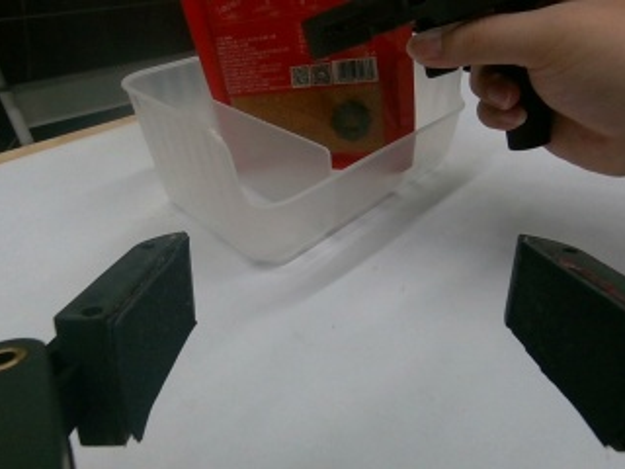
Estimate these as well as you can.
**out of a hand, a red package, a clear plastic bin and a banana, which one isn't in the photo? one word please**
banana

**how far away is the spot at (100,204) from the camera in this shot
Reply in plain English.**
From the viewpoint of this photo, the spot at (100,204) is 326 mm away.

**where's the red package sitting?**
it's inside the translucent plastic bin.

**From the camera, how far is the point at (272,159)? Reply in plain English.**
Seen from the camera, the point at (272,159) lies at a depth of 295 mm.

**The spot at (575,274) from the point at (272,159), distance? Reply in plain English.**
The spot at (575,274) and the point at (272,159) sit about 237 mm from each other.

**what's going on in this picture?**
a hand holds a black object by a red package in a translucent plastic bin on a white surface, with dark gripper jaws in the foreground.

